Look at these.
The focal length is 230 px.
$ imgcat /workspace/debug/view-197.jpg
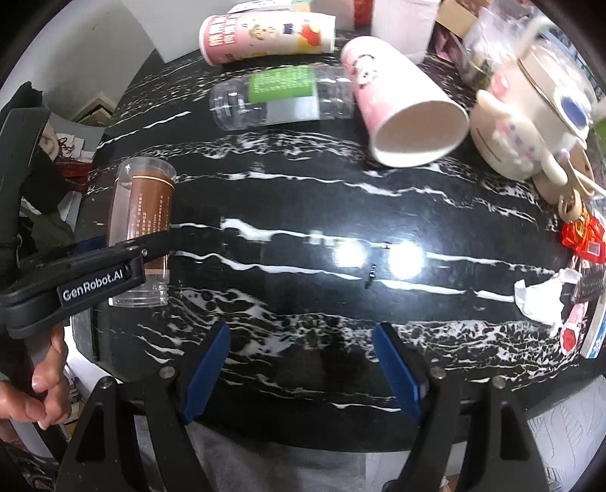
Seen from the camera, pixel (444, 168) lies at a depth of 186 mm.
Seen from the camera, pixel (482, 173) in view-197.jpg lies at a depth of 179 mm.
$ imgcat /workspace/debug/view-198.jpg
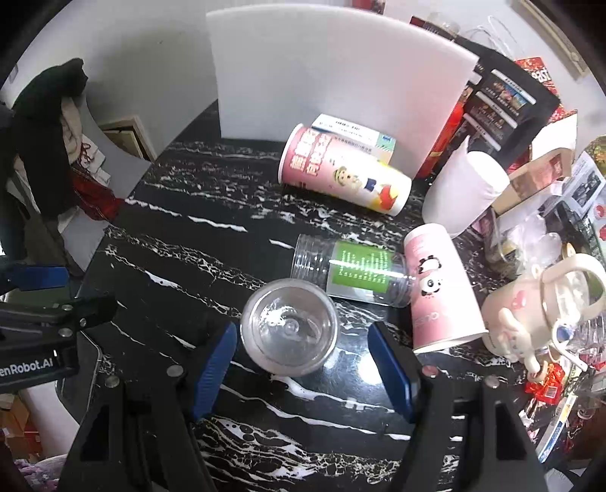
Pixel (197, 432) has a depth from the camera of 189 mm.
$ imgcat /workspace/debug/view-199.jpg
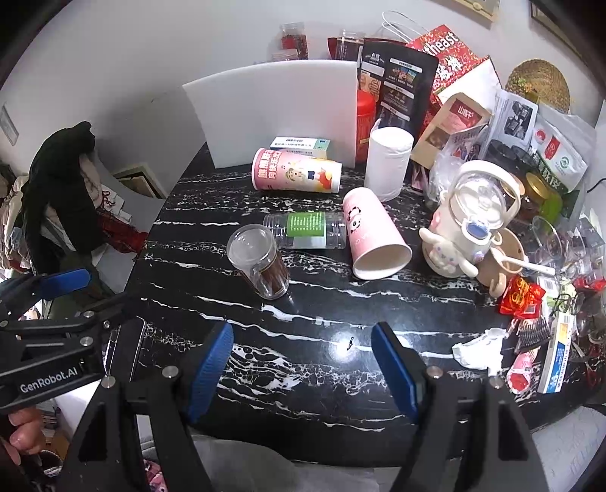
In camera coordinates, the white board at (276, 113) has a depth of 392 mm.
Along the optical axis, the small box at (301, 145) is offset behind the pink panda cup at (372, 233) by 127 mm.
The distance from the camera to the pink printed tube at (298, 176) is 407 mm.
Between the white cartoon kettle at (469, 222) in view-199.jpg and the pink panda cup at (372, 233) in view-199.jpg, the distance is 132 mm.
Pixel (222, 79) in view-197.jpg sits 236 mm from the camera.
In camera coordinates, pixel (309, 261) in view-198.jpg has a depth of 220 mm.
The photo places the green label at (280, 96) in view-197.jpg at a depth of 162 mm.
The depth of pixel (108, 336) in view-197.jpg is 230 mm.
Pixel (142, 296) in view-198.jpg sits 249 mm from the camera.
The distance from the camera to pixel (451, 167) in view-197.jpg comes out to 185 mm.
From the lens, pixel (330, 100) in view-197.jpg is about 166 mm away.
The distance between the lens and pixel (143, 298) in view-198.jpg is 248 mm.
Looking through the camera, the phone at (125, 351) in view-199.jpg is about 332 mm away.
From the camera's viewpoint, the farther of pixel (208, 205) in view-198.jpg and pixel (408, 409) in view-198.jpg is pixel (208, 205) in view-198.jpg.
